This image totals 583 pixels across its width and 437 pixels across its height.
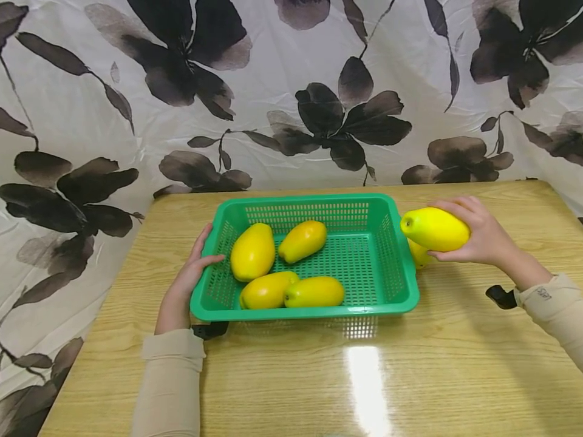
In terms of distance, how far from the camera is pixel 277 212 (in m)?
0.636

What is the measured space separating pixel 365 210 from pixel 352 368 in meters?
0.330

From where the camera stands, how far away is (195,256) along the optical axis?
52.6 cm

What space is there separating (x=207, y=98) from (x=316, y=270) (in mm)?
421

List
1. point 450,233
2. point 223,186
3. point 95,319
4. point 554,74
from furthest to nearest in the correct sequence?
point 223,186, point 95,319, point 554,74, point 450,233

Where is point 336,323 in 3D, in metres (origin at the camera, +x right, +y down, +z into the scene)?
(0.080, 0.208, 0.520)

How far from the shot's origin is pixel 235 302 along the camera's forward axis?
54.6 centimetres

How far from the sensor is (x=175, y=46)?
1.664ft

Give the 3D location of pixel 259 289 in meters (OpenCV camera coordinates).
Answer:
(-0.054, 0.136, 0.515)

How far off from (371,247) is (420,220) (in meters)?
0.214

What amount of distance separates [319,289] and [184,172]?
483mm

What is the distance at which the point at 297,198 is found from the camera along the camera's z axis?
608mm

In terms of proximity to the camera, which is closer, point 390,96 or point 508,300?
point 508,300

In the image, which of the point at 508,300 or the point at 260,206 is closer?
the point at 508,300

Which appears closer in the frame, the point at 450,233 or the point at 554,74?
the point at 450,233

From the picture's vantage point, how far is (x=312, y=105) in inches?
22.31

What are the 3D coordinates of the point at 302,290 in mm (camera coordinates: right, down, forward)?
(19, 129, 479)

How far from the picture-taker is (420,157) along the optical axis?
25.72 inches

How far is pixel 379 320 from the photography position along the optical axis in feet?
1.703

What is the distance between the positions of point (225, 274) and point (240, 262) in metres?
0.040

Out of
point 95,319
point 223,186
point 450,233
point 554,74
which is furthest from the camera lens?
point 223,186

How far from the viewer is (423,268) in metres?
0.563

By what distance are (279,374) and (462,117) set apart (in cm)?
60.8
